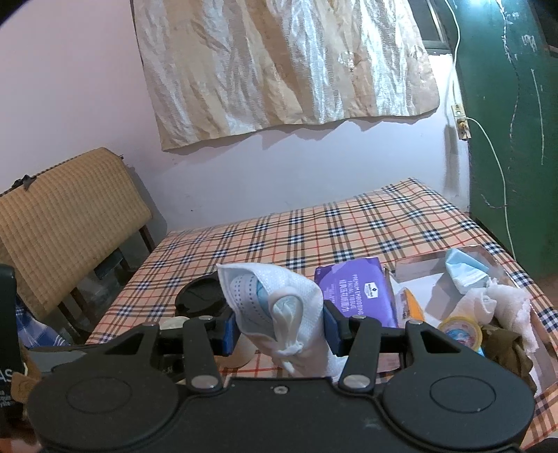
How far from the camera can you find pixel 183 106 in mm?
978

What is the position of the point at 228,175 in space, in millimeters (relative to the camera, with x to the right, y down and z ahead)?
(-247, -328, 1193)

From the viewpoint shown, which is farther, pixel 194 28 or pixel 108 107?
pixel 108 107

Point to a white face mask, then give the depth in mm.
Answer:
(276,296), 110 mm

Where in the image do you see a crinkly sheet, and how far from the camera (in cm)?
[279, 66], 90.7 cm

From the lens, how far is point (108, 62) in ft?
2.94

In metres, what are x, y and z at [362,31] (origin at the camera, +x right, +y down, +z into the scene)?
(0.345, -0.900, 0.783)

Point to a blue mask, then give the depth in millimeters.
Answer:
(464, 270), 309 millimeters

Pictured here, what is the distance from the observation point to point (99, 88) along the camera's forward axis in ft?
3.18

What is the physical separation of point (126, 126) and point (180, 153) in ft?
1.20

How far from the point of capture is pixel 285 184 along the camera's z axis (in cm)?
118.9

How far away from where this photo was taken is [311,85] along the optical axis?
0.92 meters

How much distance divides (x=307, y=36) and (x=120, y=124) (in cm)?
101.6

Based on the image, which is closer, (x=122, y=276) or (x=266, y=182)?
(x=266, y=182)

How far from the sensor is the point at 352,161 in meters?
1.10

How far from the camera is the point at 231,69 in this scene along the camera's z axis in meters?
0.93

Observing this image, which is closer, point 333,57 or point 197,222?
point 333,57

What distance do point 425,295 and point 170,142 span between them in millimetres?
1185

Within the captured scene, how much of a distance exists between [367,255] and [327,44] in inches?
36.03

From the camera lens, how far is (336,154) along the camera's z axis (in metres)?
1.09
